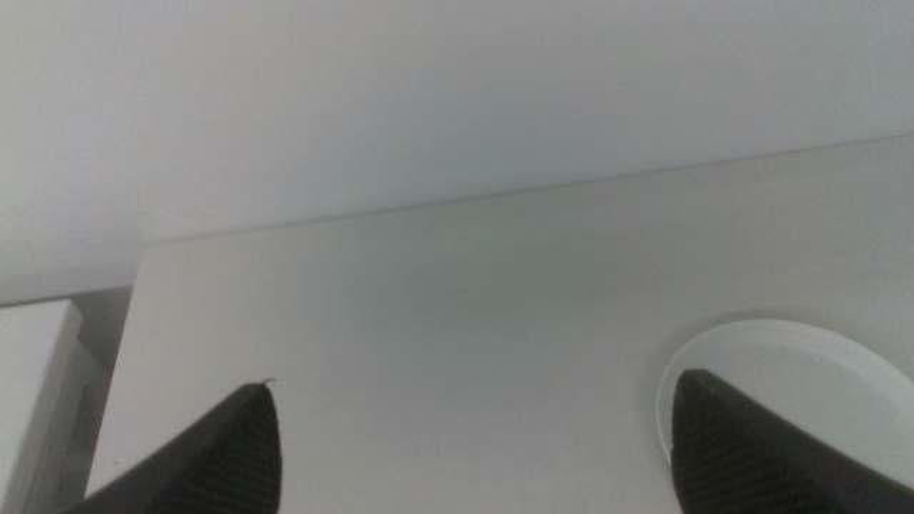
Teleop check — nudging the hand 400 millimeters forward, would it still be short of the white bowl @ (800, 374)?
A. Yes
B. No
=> B
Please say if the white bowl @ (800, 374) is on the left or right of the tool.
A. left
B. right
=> B
